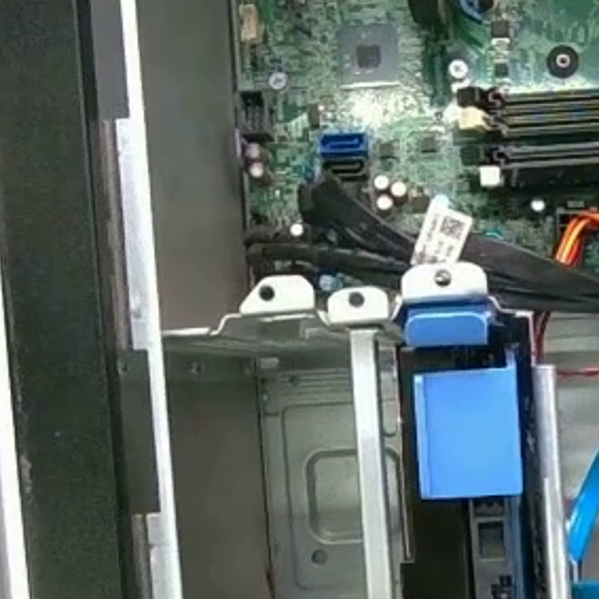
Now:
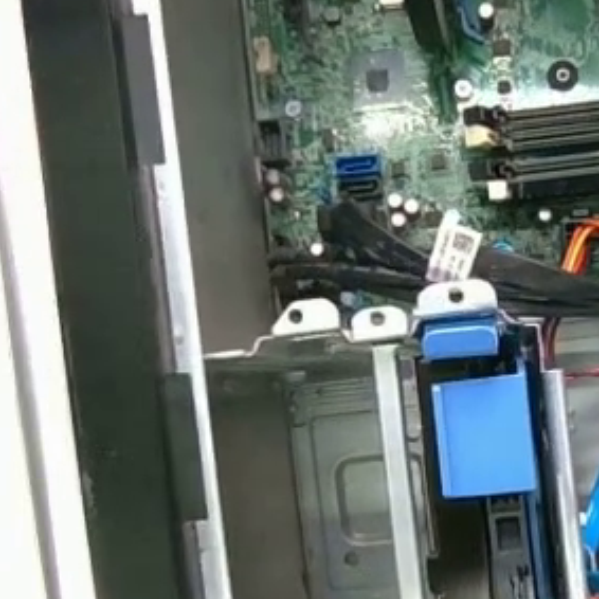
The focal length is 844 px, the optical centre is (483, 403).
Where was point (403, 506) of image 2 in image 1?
[375, 505]
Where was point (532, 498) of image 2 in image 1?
[516, 502]
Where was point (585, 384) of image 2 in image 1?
[573, 384]
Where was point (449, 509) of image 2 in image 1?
[428, 510]
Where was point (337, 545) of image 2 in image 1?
[305, 542]
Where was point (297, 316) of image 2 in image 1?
[268, 293]
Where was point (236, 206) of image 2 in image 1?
[212, 179]
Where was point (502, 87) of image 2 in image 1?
[499, 70]
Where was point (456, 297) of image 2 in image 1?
[443, 281]
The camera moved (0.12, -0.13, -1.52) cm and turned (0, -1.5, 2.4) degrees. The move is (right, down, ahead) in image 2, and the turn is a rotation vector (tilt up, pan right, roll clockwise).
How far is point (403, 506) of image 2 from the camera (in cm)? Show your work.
Match in image 1: (375, 505)
Lens distortion: small
Without the rotation = (375, 505) rotated by (0, 1.5, -2.4) degrees = (402, 509)
Parallax in y = 509 - 506 = 3 px, too small to triangulate
Depth by eye ≈ 19.2 cm
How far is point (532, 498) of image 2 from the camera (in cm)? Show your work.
Match in image 1: (516, 502)
Lens distortion: small
Without the rotation = (516, 502) rotated by (0, 1.5, -2.4) degrees = (542, 500)
Parallax in x = 542 - 532 = 10 px
Pixels from centre = 542 - 483 = 59 px
Depth = (focal length × move right - pixels from centre × move ahead) / parallax = (844 × 0.12 - 59 × (-1.52)) / 10 = (101.28 - (-89.68)) / 10 = 190.96 / 10 = 19.1 cm
